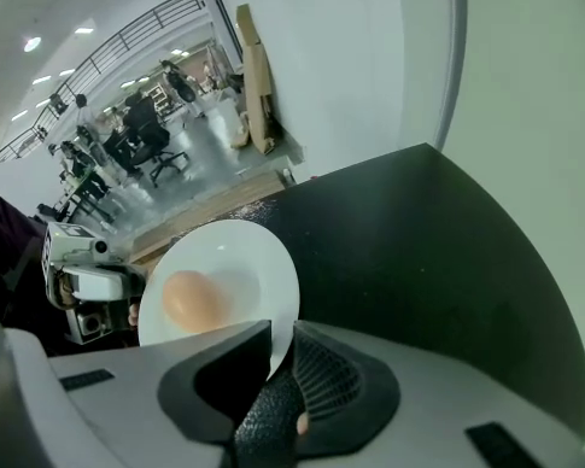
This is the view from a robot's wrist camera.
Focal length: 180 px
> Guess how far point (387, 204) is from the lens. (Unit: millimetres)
152 millimetres
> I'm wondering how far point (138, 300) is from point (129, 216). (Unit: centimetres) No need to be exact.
253 centimetres
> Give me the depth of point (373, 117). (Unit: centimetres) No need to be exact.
44 centimetres
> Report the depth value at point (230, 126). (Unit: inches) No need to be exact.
76 inches
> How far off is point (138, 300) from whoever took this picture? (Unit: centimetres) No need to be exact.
16 centimetres
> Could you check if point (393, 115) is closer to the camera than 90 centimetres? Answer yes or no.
yes
